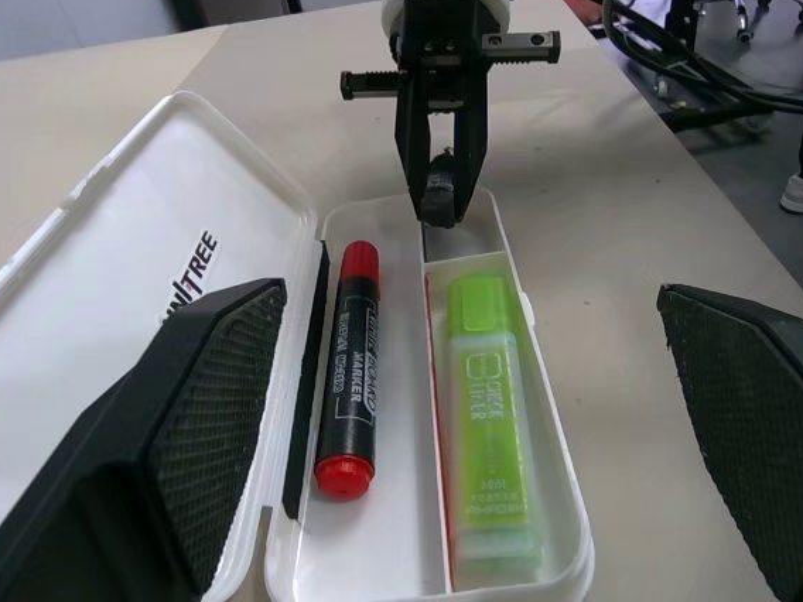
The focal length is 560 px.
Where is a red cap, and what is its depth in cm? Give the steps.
Pixel: (344, 475)
Edges: (317, 477), (371, 477)
Size in the image = 371 - 317 = 54 px
Actual size ≈ 1.6 cm
Depth = focal length * actual size / size in the image = 560 * 1.6 / 54 = 16.6 cm
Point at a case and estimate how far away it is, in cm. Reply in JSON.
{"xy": [77, 304], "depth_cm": 15.4}
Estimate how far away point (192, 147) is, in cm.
23.4
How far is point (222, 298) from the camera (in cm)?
8.6
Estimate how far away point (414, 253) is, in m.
0.265
